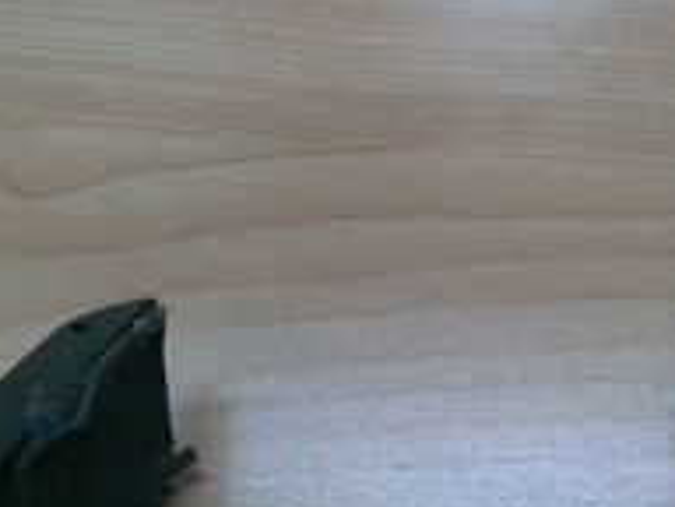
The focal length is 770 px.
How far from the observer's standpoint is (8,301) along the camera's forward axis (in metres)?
0.12

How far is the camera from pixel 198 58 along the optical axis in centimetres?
14.4

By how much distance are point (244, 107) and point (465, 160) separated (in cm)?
4.0

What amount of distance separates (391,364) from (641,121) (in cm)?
6.3

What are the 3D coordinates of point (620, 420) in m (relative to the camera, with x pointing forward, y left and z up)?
(0.104, -0.040, -0.024)

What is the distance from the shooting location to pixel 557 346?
0.11 m

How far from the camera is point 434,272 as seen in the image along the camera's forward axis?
0.387 ft

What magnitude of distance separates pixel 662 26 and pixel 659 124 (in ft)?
0.08

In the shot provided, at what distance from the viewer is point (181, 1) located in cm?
15.3

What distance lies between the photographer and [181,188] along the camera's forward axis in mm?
130

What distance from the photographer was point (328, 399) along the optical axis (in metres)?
0.11

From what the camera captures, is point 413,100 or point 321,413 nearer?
point 321,413

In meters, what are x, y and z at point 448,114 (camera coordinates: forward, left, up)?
(0.134, -0.020, 0.024)

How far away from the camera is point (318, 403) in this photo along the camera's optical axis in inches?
4.26

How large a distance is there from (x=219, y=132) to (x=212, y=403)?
0.05 meters

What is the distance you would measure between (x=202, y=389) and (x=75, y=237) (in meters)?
0.04

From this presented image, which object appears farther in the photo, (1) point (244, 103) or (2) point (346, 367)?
(1) point (244, 103)

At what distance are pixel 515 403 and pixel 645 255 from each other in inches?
1.31

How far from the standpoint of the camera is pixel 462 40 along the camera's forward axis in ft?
0.47

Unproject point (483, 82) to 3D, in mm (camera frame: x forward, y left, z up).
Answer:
(137, -26, 30)

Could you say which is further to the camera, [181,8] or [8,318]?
[181,8]
